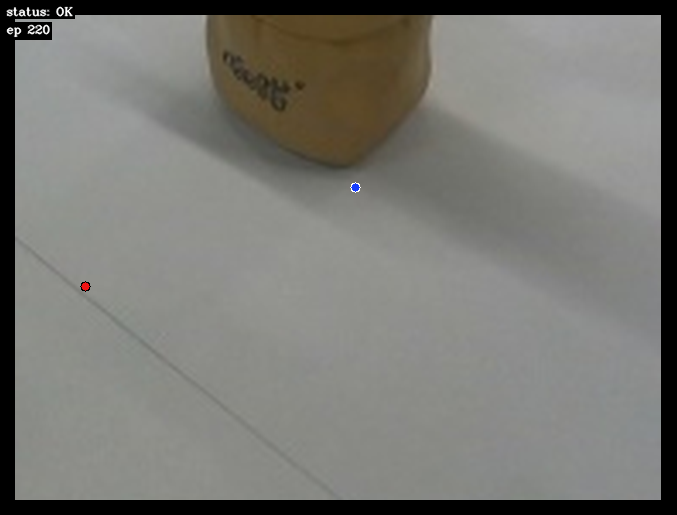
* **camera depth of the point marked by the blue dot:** 27.8 cm
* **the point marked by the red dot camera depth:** 25.2 cm
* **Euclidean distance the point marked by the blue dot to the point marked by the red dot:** 10.3 cm
